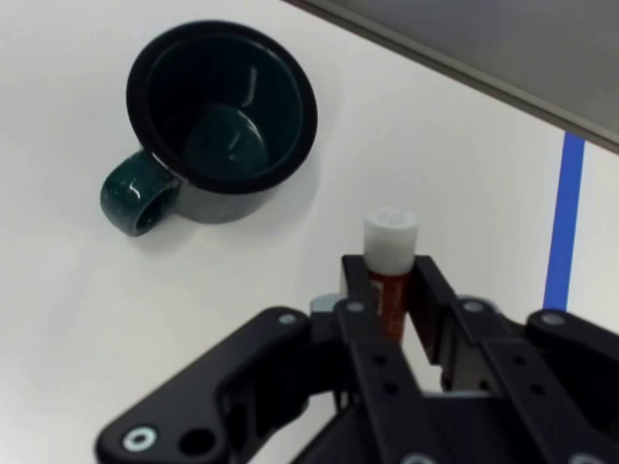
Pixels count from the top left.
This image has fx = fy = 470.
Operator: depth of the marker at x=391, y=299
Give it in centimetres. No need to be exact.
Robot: Roughly 16cm.
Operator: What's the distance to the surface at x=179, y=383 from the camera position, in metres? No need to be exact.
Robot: The depth is 0.10m.
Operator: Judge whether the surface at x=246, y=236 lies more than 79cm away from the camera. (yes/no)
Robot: no
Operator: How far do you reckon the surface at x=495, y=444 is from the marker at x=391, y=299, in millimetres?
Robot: I'd say 79mm.
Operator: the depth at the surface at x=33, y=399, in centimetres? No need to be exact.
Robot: That's 27cm.
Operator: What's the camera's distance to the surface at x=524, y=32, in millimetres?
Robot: That's 1175mm.
